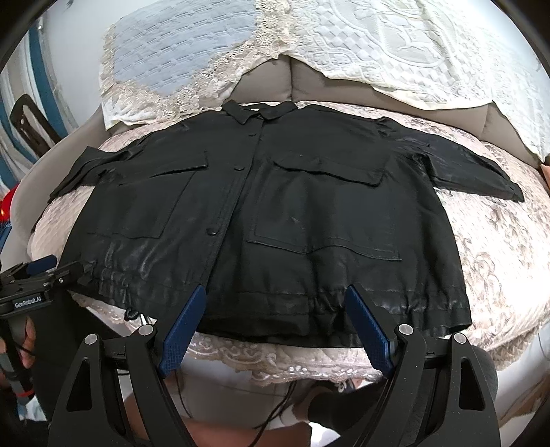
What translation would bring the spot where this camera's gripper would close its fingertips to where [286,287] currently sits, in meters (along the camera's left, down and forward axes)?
(-0.010, 0.012, 0.046)

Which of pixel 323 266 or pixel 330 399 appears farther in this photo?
pixel 330 399

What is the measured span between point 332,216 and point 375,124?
31.1 centimetres

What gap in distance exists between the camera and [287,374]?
0.566 ft

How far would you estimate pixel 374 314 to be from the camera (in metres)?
0.08

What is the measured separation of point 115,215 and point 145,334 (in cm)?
26.8

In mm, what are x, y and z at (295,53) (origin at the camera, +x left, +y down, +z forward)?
(-63, -493, 436)

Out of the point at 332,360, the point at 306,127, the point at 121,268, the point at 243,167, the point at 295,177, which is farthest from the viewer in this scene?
the point at 306,127

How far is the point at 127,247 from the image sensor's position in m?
0.21

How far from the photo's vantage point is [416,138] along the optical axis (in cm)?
32.3

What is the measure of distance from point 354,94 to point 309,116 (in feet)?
0.61

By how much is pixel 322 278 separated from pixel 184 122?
50.3cm

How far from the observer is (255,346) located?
0.16m

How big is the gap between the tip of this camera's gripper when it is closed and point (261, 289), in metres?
0.05

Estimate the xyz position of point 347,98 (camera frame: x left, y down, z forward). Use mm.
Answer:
(-212, -376, 493)

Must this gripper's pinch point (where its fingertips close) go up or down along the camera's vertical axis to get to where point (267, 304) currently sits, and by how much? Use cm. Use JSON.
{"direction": "down", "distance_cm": 2.4}

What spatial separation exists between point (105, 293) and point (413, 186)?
0.42m

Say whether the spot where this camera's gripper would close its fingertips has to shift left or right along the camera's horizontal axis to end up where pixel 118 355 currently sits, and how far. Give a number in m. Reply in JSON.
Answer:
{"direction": "left", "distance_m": 0.062}

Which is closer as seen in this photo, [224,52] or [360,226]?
[360,226]

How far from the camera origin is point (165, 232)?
0.23 meters

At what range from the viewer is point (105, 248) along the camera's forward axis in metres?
0.22

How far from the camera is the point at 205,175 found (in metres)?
0.30

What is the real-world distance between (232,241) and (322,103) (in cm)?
50.6

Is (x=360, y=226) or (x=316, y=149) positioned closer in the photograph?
(x=360, y=226)

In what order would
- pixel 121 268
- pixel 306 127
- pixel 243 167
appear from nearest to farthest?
pixel 121 268
pixel 243 167
pixel 306 127

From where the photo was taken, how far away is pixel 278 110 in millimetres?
464

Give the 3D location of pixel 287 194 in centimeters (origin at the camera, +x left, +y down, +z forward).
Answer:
(-1.7, -4.4, 25.1)
